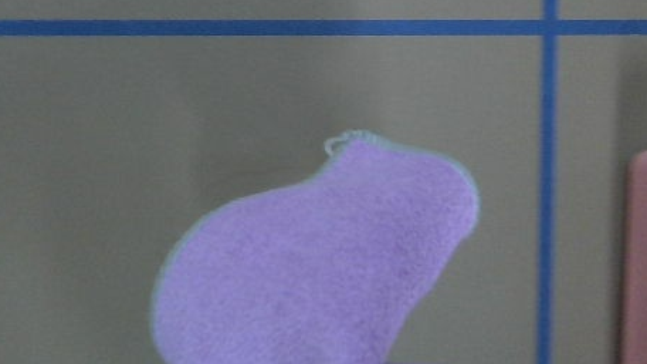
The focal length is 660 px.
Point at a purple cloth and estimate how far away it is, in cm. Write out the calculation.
Position in the image: (285, 296)
Endpoints: (202, 220), (396, 332)
Apparent size = sqrt((396 - 202)^2 + (332 - 220)^2) = 224 px
Real size: about 7.0 cm
Depth = focal length * real size / apparent size = 660 * 7.0 / 224 = 20.6 cm
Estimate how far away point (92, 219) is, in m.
0.414
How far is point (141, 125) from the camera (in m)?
0.415
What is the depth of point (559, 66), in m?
0.423
